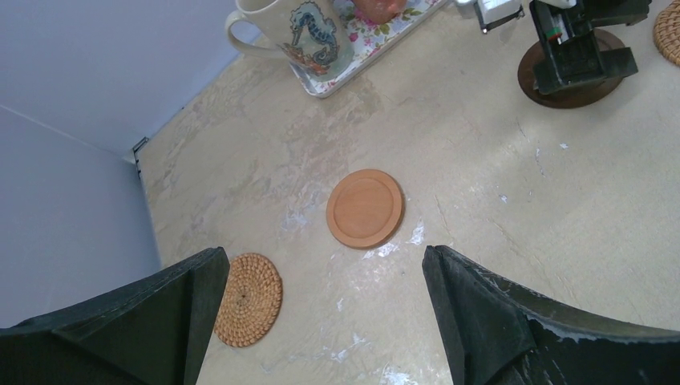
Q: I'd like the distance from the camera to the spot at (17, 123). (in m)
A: 0.513 meters
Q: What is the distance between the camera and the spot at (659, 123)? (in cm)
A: 28.6 centimeters
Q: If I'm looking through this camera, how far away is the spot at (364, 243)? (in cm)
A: 36.1 centimeters
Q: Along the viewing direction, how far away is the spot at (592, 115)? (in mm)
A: 311 millimeters
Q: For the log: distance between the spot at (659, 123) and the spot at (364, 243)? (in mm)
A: 277 millimeters
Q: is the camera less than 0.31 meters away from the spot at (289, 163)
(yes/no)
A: No
